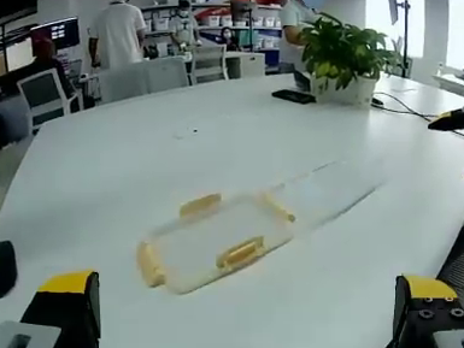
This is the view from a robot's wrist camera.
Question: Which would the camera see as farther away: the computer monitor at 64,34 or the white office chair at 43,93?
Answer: the computer monitor

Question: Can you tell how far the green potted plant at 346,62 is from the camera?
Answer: 31.0 inches

